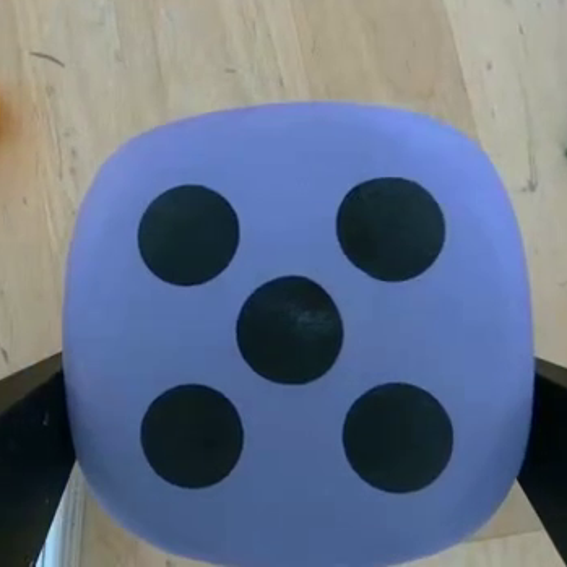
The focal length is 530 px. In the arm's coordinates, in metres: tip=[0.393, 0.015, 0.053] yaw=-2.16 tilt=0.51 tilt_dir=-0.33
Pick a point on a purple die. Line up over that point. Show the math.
Purple die: pixel (301, 350)
Where the gripper would land: (283, 367)
Gap right in the picture ≈ 0.004 m
Gap up in the picture ≈ 0.004 m
Picture right, in the arm's axes = (cos(yaw), sin(yaw)) = (cos(-2.16), sin(-2.16)) = (-0.556, -0.831)
Picture up, in the arm's axes = (-sin(yaw), cos(yaw)) = (0.831, -0.556)
Move = gap right · picture right + gap up · picture up = 0.004 · (-0.556, -0.831) + 0.004 · (0.831, -0.556) = (0.001, -0.006) m
Target = tip + move = (0.393, 0.015) + (0.001, -0.006) = (0.394, 0.009) m
Length of the move = √(0.001² + (-0.006)²) = 0.006 m
Lined up already (within 0.02 m)? 0.006 < 0.02, so yes
